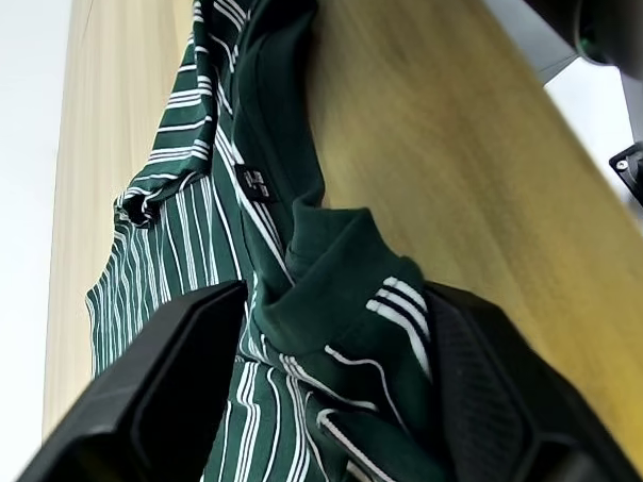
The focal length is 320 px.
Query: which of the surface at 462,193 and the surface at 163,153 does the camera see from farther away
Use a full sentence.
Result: Of the surface at 462,193 and the surface at 163,153, the one farther from the camera is the surface at 163,153.
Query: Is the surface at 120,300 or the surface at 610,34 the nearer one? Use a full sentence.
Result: Between the surface at 610,34 and the surface at 120,300, the nearer to the camera turns out to be the surface at 610,34.
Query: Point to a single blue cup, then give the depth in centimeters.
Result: This photo doesn't show any single blue cup.
